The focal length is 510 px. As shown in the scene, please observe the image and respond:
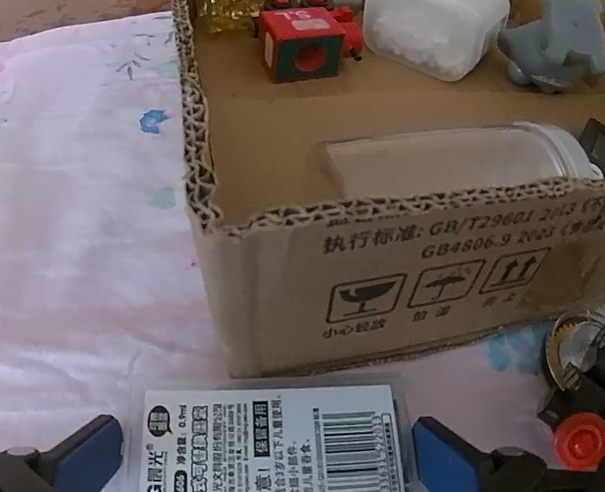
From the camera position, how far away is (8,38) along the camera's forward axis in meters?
0.317

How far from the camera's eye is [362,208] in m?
0.105

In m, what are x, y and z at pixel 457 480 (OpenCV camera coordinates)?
(0.038, 0.055, 0.108)

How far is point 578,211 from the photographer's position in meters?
0.123

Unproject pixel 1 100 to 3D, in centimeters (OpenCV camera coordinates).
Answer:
(-17.4, -9.1, 25.1)

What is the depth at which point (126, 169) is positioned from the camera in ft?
0.714

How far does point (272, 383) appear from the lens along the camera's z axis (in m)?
0.152

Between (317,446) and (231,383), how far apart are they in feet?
0.113

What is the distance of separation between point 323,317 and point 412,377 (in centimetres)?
5.2

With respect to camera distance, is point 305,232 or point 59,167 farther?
point 59,167

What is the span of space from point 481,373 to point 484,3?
20.5cm

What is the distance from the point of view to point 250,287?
11.4cm

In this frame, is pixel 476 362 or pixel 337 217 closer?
pixel 337 217

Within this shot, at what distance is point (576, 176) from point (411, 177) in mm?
57

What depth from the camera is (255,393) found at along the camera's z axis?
0.148 m

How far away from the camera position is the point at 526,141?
15.2 centimetres

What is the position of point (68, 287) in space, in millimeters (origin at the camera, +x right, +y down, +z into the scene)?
(-88, 14, 175)

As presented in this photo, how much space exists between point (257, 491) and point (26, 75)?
0.274 meters

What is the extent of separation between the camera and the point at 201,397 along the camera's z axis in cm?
14.6

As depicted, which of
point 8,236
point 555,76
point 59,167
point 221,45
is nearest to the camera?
point 8,236

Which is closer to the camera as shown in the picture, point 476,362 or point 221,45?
point 476,362

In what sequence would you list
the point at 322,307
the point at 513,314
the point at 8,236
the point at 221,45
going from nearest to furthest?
the point at 322,307 → the point at 513,314 → the point at 8,236 → the point at 221,45

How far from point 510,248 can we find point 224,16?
0.206 meters
